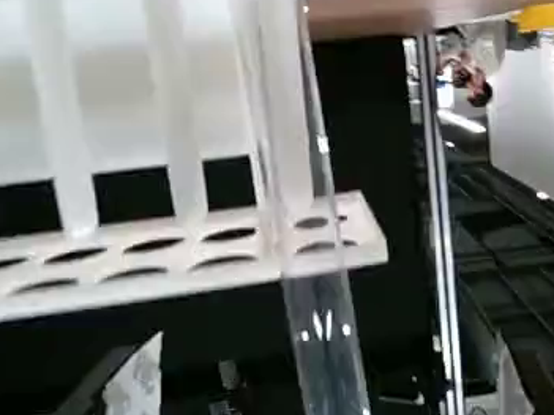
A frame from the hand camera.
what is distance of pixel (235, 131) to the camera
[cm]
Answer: 20.5 centimeters
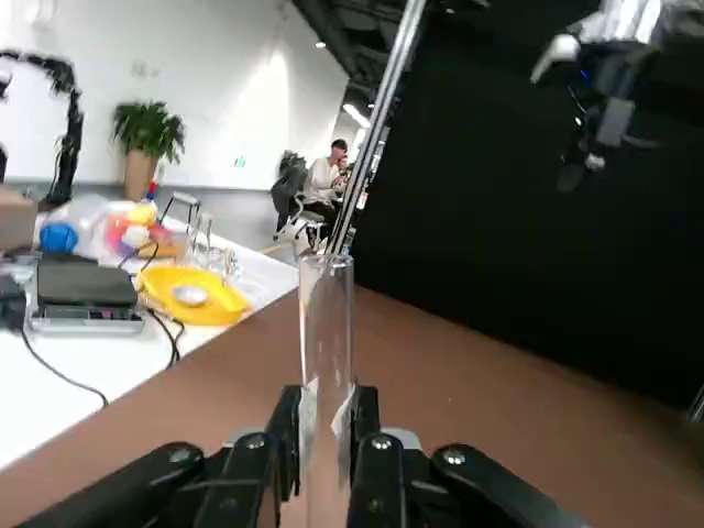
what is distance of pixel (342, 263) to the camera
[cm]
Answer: 13.8 centimeters
